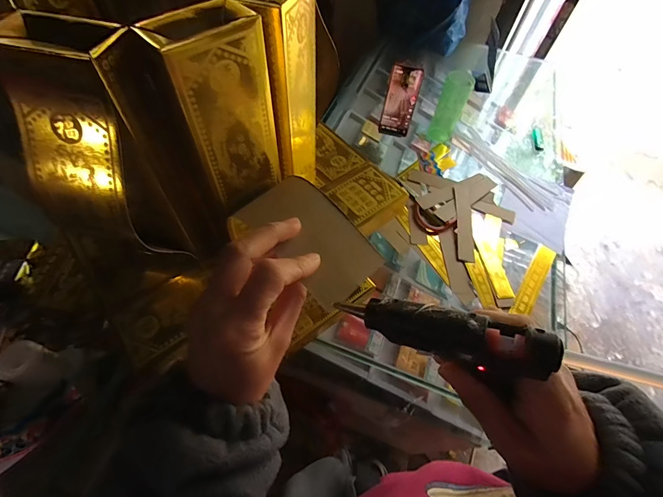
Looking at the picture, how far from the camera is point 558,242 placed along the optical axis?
28.03 inches

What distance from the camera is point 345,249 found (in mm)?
247

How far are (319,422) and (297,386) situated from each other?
0.12 metres

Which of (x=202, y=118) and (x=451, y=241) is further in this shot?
(x=451, y=241)

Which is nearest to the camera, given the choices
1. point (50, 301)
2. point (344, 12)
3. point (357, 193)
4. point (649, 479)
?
point (649, 479)

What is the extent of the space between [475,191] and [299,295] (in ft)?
2.13

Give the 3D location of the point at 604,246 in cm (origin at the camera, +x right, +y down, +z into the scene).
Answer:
(151.9, -1.4, 184.8)

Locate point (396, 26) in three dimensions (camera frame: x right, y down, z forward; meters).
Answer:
(0.205, -0.697, 1.040)

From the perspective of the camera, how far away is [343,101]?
3.077 ft

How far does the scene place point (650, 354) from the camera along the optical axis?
1.52 metres

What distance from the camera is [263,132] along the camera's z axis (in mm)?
253

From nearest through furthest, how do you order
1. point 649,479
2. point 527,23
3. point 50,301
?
point 649,479 → point 50,301 → point 527,23

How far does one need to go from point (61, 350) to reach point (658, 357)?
2187 mm

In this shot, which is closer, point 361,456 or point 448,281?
point 448,281

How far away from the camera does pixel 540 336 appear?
164 mm

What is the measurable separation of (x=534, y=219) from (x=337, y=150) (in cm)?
55.2

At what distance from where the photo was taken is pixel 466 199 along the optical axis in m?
0.73

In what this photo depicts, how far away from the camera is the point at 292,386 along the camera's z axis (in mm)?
907

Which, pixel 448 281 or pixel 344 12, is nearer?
pixel 448 281

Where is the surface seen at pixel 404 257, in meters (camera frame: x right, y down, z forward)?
(0.168, 0.022, 0.763)

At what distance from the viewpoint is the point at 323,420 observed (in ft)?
3.00

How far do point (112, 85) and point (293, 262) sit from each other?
138mm

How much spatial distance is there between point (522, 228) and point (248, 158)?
66.8cm
